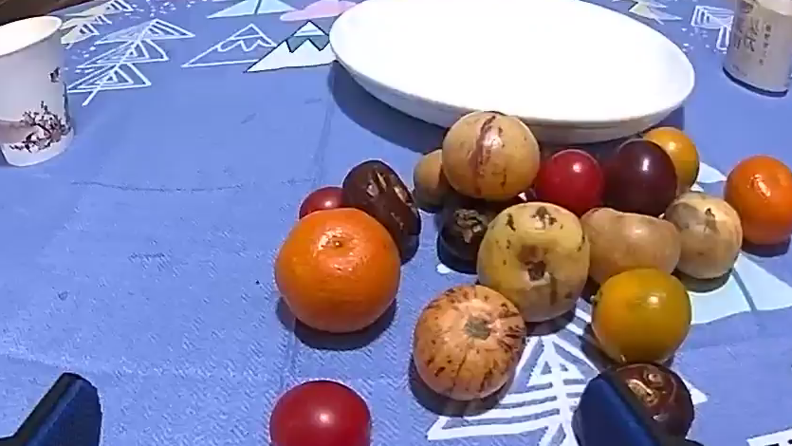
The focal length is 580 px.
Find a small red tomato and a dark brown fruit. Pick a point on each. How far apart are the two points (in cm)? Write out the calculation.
Small red tomato: pixel (318, 429), depth ≈ 16.3 cm
Dark brown fruit: pixel (371, 189), depth ≈ 24.3 cm
Difference across the image ≈ 7.6 cm
Depth difference = 24.3 - 16.3 = 8.0 cm
Straight-line distance = sqrt(difference across the image^2 + depth difference^2) = sqrt(7.6^2 + 8.0^2) = 11.0 cm
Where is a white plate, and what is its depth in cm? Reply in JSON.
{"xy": [586, 73], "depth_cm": 40.0}
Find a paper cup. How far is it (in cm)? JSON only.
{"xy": [12, 65], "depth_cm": 30.5}
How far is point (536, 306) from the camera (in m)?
0.21
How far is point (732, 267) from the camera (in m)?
0.23
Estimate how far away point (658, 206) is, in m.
0.24
